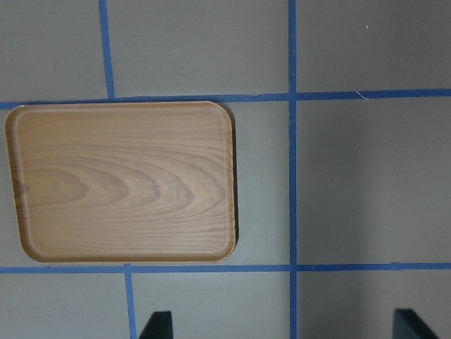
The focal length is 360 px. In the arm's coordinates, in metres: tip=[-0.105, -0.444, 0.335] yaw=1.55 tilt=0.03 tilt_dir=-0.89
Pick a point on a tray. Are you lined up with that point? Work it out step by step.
Tray: pixel (119, 182)
Spot straight below the gripper: (269, 196)
Gap right in the image: about -0.210 m
Gap up in the image: about 0.024 m
Image right, in the arm's axes = (cos(yaw), sin(yaw)) = (cos(1.55), sin(1.55)) = (0.021, 1.000)
Image up, in the arm's axes = (-sin(yaw), cos(yaw)) = (-1.000, 0.021)
Move = gap right * image right + gap up * image up = -0.210 * (0.021, 1.000) + 0.024 * (-1.000, 0.021) = (-0.028, -0.209) m
Target = tip + move = (-0.105, -0.444) + (-0.028, -0.209) = (-0.133, -0.653) m
Distance to move = sqrt((-0.028)^2 + (-0.209)^2) = 0.211 m
Lined up (within 0.02 m)? 0.211 >= 0.02, so no
